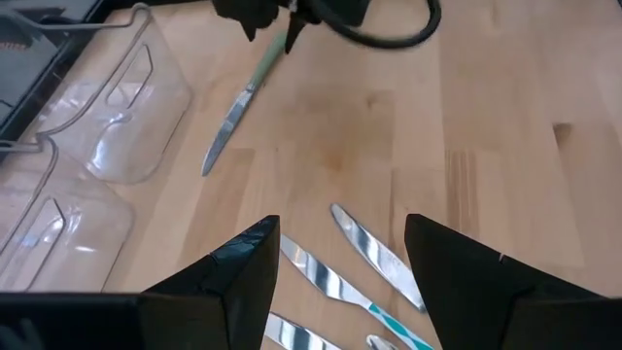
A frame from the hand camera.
1. how much further does the gripper need to advance to be level with the green-handled knife at [277, 47]
Answer in cm. No need to be exact. Digits only.
35
2. From the camera, how far is the pale bluish handle at [400, 330]? Answer in cm. No need to be exact. Digits only.
22
3. How far does the green-handled knife at [277, 47] sit to either side of the jaws? Answer in cm. No need to be exact. Digits only. Positive means left.
6
4. Which way, and how far, should the hand shift sideways to be centered on the pale bluish handle at [400, 330]? Answer in cm. No need to be exact. Digits only. Count left as positive.
-5
5. How much do I need to move up or down, in my own frame, to center the gripper on the green-handled knife at [277, 47]? Answer in cm. No need to be exact. Digits only. Count down as positive.
-8
